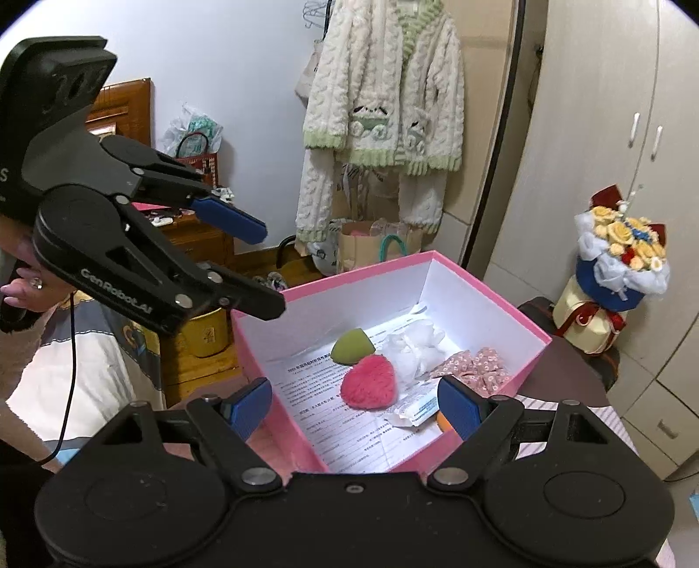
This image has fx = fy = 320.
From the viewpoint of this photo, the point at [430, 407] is 31.7 centimeters away.
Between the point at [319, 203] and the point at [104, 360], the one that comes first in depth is the point at [104, 360].
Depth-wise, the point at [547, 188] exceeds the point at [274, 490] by 72.9 centimeters.
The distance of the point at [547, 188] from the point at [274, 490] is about 100.8 centimeters.
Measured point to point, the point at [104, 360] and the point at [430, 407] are 74.2 centimeters apart.
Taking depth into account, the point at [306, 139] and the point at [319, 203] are 23.1 centimeters apart.
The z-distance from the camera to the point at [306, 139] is 84.4 centimeters.
